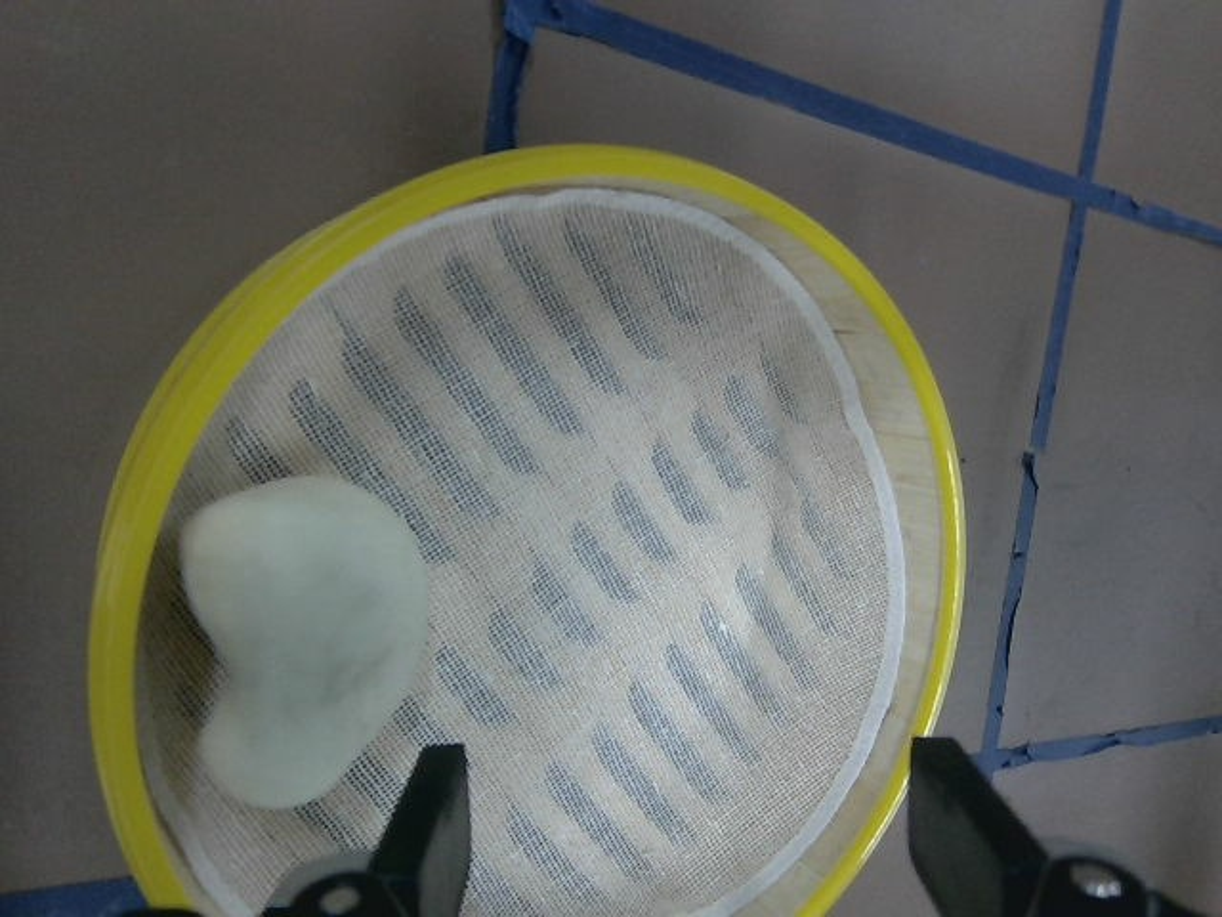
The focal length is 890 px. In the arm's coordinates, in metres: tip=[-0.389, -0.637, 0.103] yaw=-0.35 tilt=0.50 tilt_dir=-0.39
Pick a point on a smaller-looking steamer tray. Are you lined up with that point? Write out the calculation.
Smaller-looking steamer tray: at (938, 554)
Spot straight below the gripper: (502, 639)
Offset right in the image: about 0.125 m
Offset up in the image: about 0.014 m
Image right, in the arm's axes = (cos(yaw), sin(yaw)) = (cos(-0.35), sin(-0.35)) = (0.939, -0.343)
Image up, in the arm's axes = (-sin(yaw), cos(yaw)) = (0.343, 0.939)
Move = offset right * image right + offset up * image up = 0.125 * (0.939, -0.343) + 0.014 * (0.343, 0.939) = (0.122, -0.030) m
New position = tip + move = (-0.389, -0.637) + (0.122, -0.030) = (-0.267, -0.667) m
Distance to move = sqrt(0.122^2 + (-0.030)^2) = 0.126 m
Lined up (within 0.02 m)? 0.126 >= 0.02, so no
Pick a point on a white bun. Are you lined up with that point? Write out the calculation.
White bun: at (304, 640)
Spot straight below the gripper: (502, 639)
Offset right in the image: about -0.054 m
Offset up in the image: about 0.016 m
Image right, in the arm's axes = (cos(yaw), sin(yaw)) = (cos(-0.35), sin(-0.35)) = (0.939, -0.343)
Image up, in the arm's axes = (-sin(yaw), cos(yaw)) = (0.343, 0.939)
Move = offset right * image right + offset up * image up = -0.054 * (0.939, -0.343) + 0.016 * (0.343, 0.939) = (-0.045, 0.034) m
New position = tip + move = (-0.389, -0.637) + (-0.045, 0.034) = (-0.434, -0.603) m
Distance to move = sqrt((-0.045)^2 + 0.034^2) = 0.056 m
Lined up (within 0.02 m)? 0.056 >= 0.02, so no
